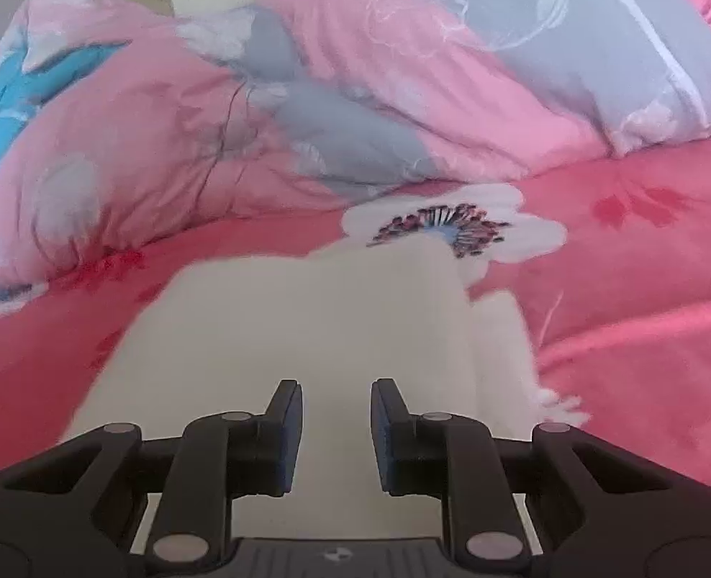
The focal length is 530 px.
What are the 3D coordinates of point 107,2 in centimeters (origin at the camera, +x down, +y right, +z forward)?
(-48.7, -42.2, 75.9)

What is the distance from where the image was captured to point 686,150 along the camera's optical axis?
0.54 metres

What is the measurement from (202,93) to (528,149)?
1.216 ft

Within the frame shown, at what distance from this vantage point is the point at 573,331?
12.53 inches

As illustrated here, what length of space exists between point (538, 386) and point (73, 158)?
54.0cm

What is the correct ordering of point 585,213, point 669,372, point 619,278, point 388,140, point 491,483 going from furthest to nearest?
point 388,140
point 585,213
point 619,278
point 669,372
point 491,483

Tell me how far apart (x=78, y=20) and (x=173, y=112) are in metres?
0.34

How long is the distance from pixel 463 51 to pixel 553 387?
0.36 meters

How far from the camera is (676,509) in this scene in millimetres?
58

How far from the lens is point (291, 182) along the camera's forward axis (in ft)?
2.00

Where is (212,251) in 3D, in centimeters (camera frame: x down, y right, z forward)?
(-4.2, -16.2, 60.0)

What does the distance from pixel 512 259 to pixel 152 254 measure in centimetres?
42.4

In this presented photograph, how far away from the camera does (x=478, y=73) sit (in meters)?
0.51

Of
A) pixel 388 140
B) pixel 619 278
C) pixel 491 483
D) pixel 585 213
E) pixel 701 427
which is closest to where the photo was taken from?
pixel 491 483

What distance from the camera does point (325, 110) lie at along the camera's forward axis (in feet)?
1.86

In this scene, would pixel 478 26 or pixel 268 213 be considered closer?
pixel 478 26

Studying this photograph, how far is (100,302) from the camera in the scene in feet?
1.80

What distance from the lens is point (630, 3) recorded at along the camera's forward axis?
0.45 metres

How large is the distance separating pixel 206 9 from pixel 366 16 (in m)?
1.75

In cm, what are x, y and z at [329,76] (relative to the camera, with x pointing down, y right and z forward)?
(-24.4, -2.9, 58.9)

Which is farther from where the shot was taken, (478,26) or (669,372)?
(478,26)

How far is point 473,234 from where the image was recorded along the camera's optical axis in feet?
1.61

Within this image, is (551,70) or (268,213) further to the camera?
(268,213)
